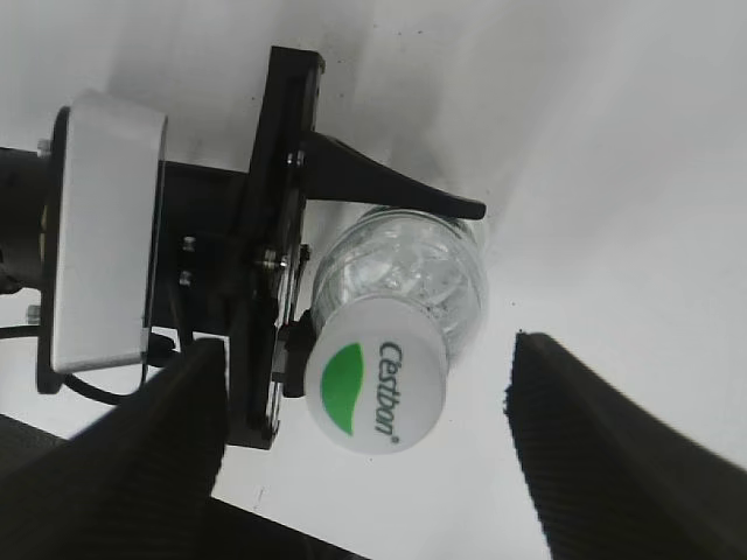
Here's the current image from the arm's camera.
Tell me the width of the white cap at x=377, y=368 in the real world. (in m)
About 0.032 m.
